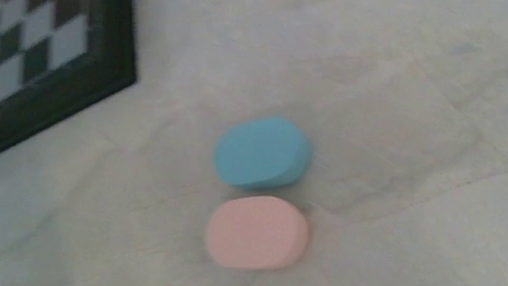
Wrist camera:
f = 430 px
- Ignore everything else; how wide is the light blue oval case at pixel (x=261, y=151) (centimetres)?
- 6.0 centimetres
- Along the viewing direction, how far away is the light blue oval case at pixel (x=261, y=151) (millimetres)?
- 257 millimetres
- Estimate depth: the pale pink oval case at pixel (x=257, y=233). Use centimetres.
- 24.1 centimetres
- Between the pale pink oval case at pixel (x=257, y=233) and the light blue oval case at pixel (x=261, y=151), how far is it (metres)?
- 0.049 metres
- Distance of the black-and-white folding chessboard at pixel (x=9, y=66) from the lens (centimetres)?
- 39.2 centimetres
